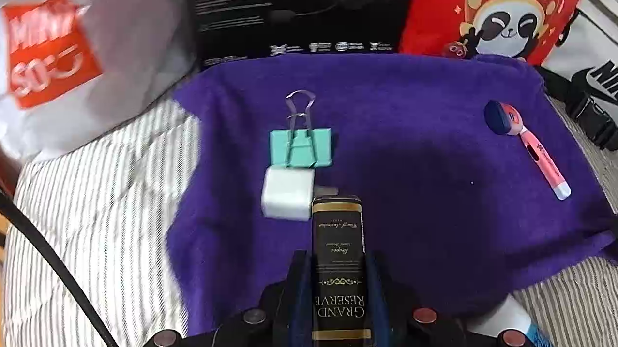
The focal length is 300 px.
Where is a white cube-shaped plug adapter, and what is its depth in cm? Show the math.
Position in the image: (287, 189)
Edge pixels: (285, 219), (289, 167)
Size in pixels = √((289 - 285)² + (219 - 167)²) = 52 px
Physical size ≈ 3.1 cm
Depth = focal length · physical size / size in pixels = 300 · 3.1 / 52 = 17.9 cm
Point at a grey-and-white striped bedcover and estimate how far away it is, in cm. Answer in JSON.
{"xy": [104, 202], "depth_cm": 18.3}
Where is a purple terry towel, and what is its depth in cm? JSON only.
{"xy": [467, 222], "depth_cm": 20.4}
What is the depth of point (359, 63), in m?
0.24
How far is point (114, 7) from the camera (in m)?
0.12
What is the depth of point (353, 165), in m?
0.22
